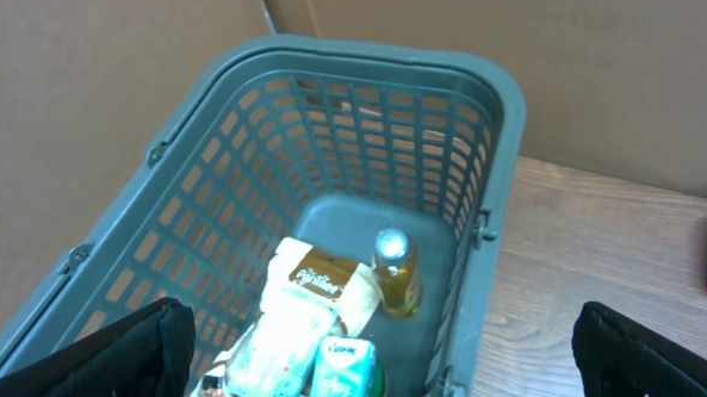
Q1. Could you tell me how far to the left or right the bottle is from the fingers? (Unit: inches)
A1. 0.8 in right

Q2. What's the distance from my viewpoint to the basket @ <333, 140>? (Unit: inches)
A2. about 18.8 in

Q3. How far does the basket sit to either side of the jaws? (Unit: inches)
A3. 2.1 in left

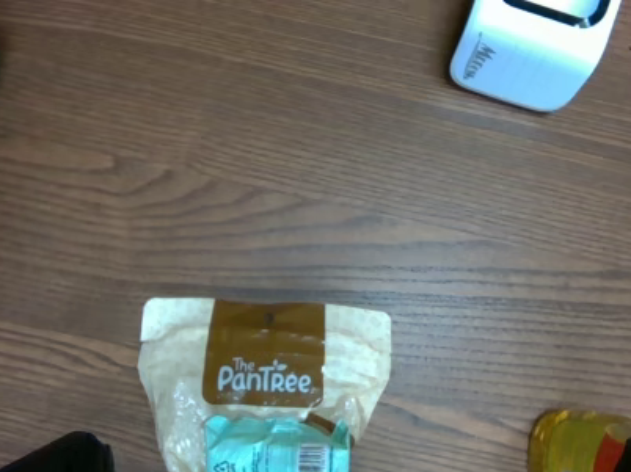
Q4. Could you tell me how far to the left or right the barcode @ <314, 453> is from the fingers? (Unit: inches)
A4. 0.8 in left

Q5. What's the distance from my viewpoint to the barcode @ <314, 453>? (Unit: inches)
A5. about 10.7 in

Q6. How far does the white scanner sit to either side of the jaws? (Unit: inches)
A6. 4.5 in right

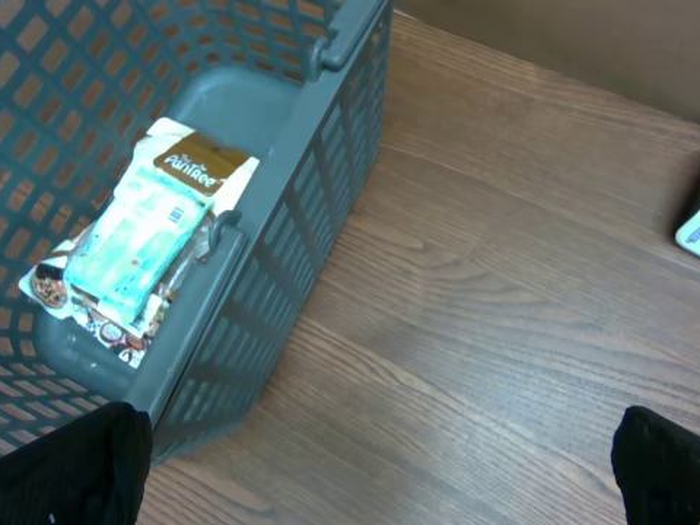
Q7. Could you tell me how far to the left or right the grey lattice basket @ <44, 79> is from the fingers? (Unit: inches)
A7. 10.3 in left

Q8. What's the distance from my viewpoint to the grey lattice basket? (Unit: inches)
A8. about 14.8 in

